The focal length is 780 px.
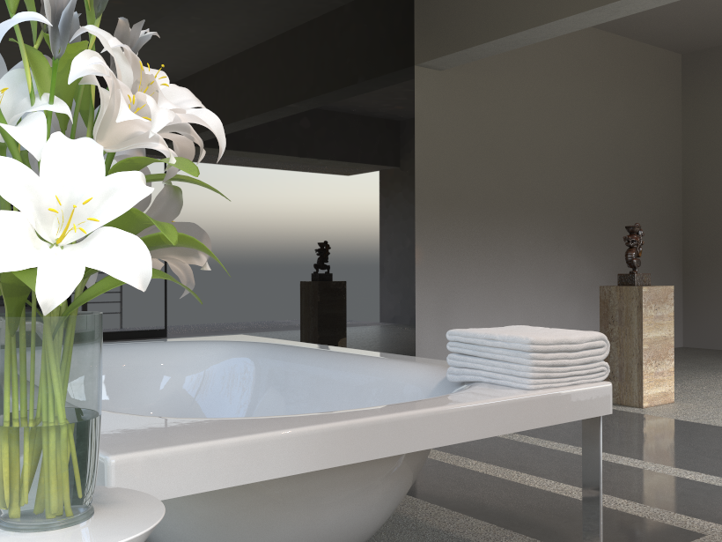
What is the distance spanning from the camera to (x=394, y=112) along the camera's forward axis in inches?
223

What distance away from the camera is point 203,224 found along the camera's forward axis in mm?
4736

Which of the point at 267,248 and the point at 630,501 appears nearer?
the point at 630,501

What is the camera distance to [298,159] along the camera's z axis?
203 inches

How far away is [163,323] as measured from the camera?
4575mm

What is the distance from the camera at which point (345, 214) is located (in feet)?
17.7

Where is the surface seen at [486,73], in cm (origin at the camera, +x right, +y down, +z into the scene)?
(101, -158, 626)

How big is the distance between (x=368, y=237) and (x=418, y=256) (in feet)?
1.61

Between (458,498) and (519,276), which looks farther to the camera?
(519,276)

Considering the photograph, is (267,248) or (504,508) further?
(267,248)

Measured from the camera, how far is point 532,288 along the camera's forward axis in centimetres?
660

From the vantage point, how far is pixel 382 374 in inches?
97.9

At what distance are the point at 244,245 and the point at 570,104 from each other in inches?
139

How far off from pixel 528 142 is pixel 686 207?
2.42 meters

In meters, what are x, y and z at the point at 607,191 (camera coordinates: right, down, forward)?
(2.29, -0.74, 7.25)

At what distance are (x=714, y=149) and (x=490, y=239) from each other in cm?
302

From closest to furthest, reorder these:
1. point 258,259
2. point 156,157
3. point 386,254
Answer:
1. point 156,157
2. point 258,259
3. point 386,254

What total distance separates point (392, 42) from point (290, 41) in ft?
2.92

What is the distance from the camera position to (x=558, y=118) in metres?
6.81

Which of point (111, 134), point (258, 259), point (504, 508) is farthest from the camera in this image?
point (258, 259)

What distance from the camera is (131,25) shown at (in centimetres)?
446

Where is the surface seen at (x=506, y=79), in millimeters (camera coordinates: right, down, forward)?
(1195, -1568, 6406)

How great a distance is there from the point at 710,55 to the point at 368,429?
7.56 m
